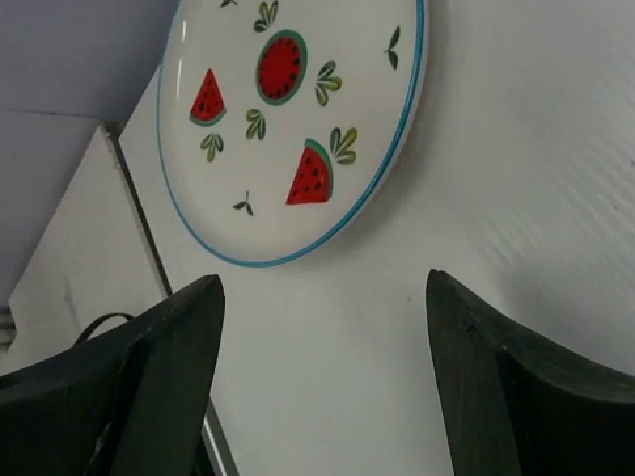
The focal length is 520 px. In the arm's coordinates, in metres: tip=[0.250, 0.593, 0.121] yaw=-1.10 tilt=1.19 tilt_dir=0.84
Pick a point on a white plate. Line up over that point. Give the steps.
White plate: at (280, 140)
Going straight down, the gripper lands at: (459, 288)
Gap right in the image: about -0.096 m
Gap up in the image: about 0.080 m
Image right, in the arm's axes = (cos(yaw), sin(yaw)) = (cos(-1.10), sin(-1.10)) = (0.454, -0.891)
Image up, in the arm's axes = (-sin(yaw), cos(yaw)) = (0.891, 0.454)
Move = gap right * image right + gap up * image up = -0.096 * (0.454, -0.891) + 0.080 * (0.891, 0.454) = (0.028, 0.122) m
New position = tip + move = (0.250, 0.593) + (0.028, 0.122) = (0.278, 0.715) m
Distance to move = sqrt(0.028^2 + 0.122^2) = 0.125 m
Lined up already (within 0.02 m)? 0.125 >= 0.02, so no
